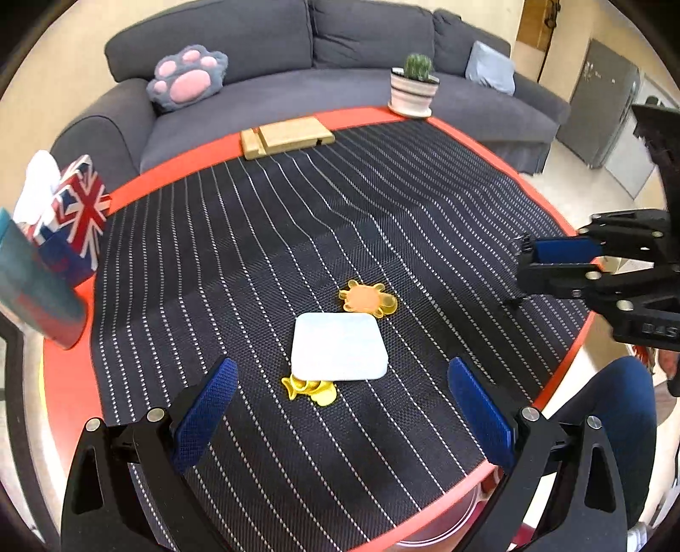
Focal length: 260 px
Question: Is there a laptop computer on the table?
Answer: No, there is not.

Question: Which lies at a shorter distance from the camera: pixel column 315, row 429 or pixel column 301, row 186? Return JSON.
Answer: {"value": "pixel column 315, row 429"}

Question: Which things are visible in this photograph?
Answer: The photograph shows a grey sofa with cushions, a cactus in a striped pot, pale wooden pieces, a tissue box with a Union Jack design, a teal container, a white rectangular object, an orange and a yellow object, a dark striped mat on a red-edged table, black and blue grippers, and part of a person's leg.

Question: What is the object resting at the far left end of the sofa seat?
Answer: It is a grey and pink cushion shaped like an animal's paw.

